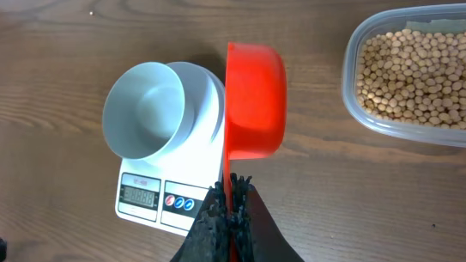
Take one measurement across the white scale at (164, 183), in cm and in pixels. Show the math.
Actual size ≈ 21.5 cm
Opposite edges: (145, 224), (214, 75)
Size in pixels = √((214 − 145)² + (224 − 75)²) = 164 px
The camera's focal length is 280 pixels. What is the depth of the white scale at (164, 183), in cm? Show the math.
Distance = focal length × actual size ÷ size in pixels = 280 × 21.5 ÷ 164 = 36.7 cm
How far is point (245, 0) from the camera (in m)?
0.413
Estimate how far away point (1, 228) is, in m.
0.492
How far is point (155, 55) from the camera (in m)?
0.456
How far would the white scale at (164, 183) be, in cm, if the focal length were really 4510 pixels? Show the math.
Distance = focal length × actual size ÷ size in pixels = 4510 × 21.5 ÷ 164 = 591.2 cm
